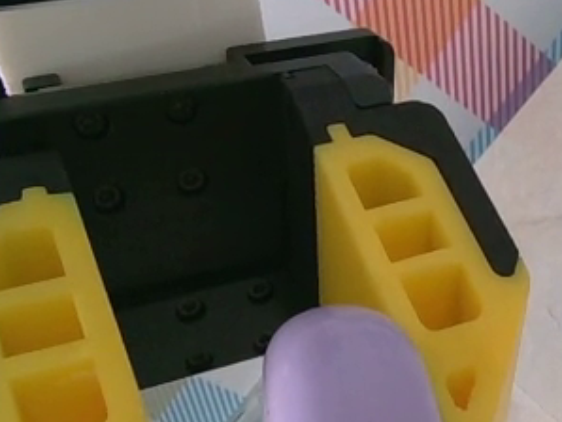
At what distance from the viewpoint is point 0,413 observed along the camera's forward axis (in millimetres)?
95

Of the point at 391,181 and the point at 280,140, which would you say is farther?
the point at 280,140

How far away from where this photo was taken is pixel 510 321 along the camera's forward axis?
109mm

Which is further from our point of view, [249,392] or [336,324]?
[249,392]

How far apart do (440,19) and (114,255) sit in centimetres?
61.9

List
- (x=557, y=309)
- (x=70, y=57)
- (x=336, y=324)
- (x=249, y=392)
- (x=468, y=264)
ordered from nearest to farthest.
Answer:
1. (x=336, y=324)
2. (x=468, y=264)
3. (x=70, y=57)
4. (x=557, y=309)
5. (x=249, y=392)

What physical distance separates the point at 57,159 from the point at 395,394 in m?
0.075

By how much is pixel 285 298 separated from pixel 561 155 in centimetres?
49.2

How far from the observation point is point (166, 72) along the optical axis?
0.510ft

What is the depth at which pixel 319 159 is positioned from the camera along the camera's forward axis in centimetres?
12.7

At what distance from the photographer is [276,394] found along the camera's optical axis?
0.274 ft

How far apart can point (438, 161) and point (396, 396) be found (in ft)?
0.195

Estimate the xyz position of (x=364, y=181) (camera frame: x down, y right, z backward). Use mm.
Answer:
(-5, 15, -128)

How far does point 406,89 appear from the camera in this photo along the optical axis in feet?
2.426

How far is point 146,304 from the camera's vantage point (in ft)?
0.514

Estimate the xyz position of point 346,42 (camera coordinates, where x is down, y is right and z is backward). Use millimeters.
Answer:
(-35, 14, -161)

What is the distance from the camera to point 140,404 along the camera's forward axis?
0.098 m

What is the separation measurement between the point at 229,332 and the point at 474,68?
24.70 inches

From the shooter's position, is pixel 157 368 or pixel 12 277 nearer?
pixel 12 277

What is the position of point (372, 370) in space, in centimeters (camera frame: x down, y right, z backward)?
(1.8, 1.0, -8.1)

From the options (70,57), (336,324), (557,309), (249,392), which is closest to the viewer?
(336,324)

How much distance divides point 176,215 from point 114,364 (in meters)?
0.054

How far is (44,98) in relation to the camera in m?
0.137
